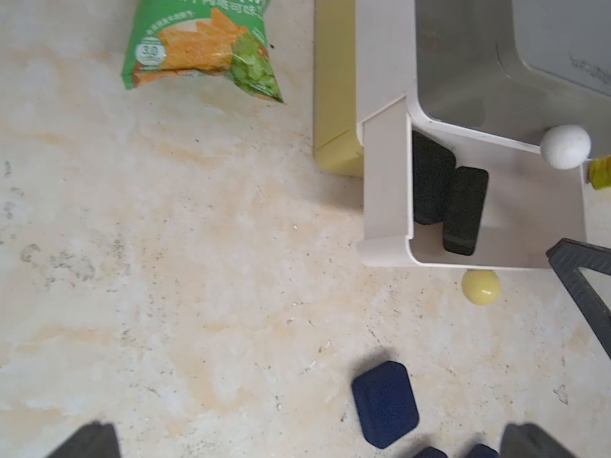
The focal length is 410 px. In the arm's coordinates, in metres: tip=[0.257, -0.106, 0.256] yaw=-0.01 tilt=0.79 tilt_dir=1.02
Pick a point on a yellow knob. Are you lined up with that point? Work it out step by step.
Yellow knob: at (482, 284)
Spot straight below the gripper: (143, 331)
Gap right in the picture ≈ 0.227 m
Gap up in the picture ≈ 0.031 m
Picture right, in the arm's axes = (cos(yaw), sin(yaw)) = (cos(-0.01), sin(-0.01)) = (1.000, -0.010)
Picture up, in the arm's axes = (-sin(yaw), cos(yaw)) = (0.010, 1.000)
Move = gap right × picture right + gap up × picture up = 0.227 × (1.000, -0.010) + 0.031 × (0.010, 1.000) = (0.227, 0.029) m
Goal = tip + move = (0.257, -0.106) + (0.227, 0.029) = (0.484, -0.077) m
Distance to move = √(0.227² + 0.029²) = 0.229 m
Lined up (within 0.02 m)? 0.229 ≥ 0.02, so no
